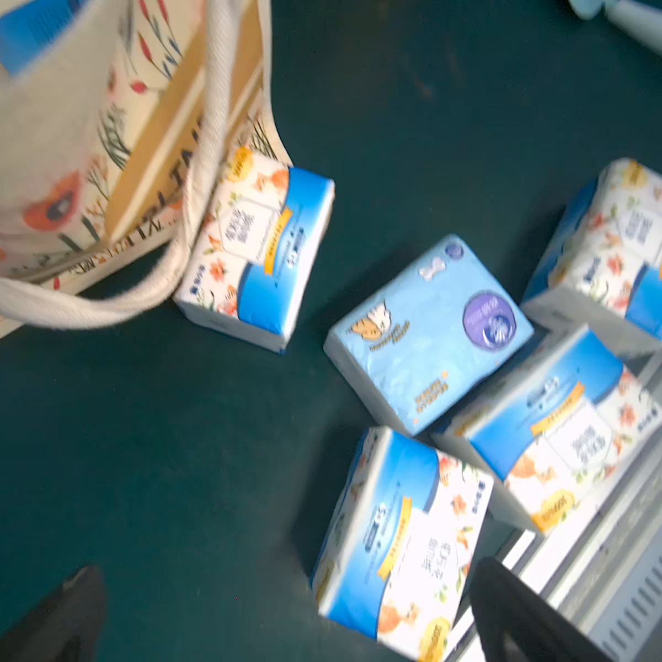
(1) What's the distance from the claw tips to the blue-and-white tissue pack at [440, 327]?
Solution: Roughly 24 centimetres.
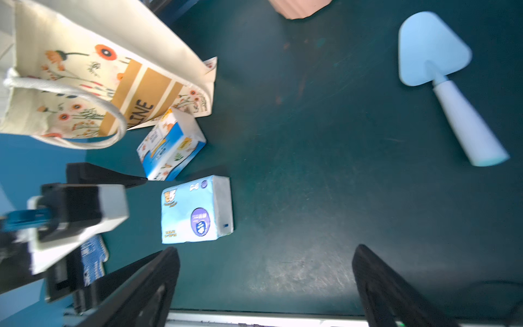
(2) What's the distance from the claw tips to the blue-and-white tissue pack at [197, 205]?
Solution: Roughly 26 centimetres.
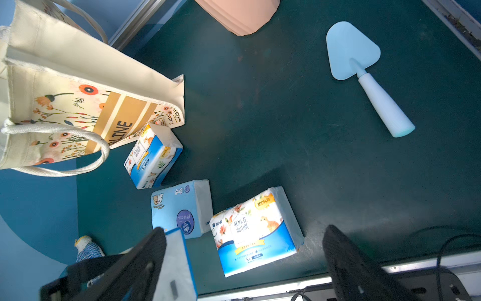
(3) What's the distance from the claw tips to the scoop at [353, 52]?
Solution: Roughly 33 centimetres.
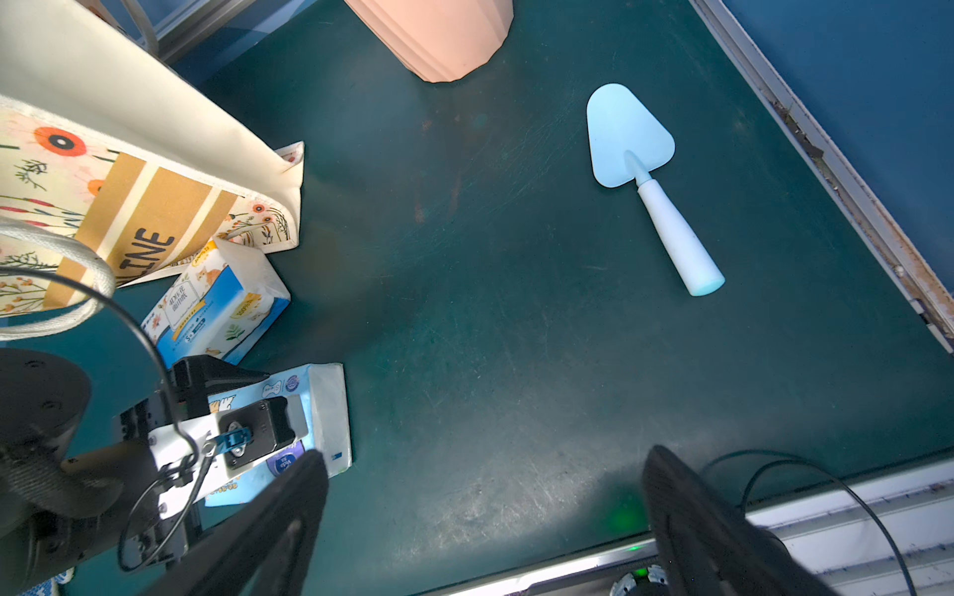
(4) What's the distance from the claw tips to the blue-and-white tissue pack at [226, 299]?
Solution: Roughly 37 centimetres.
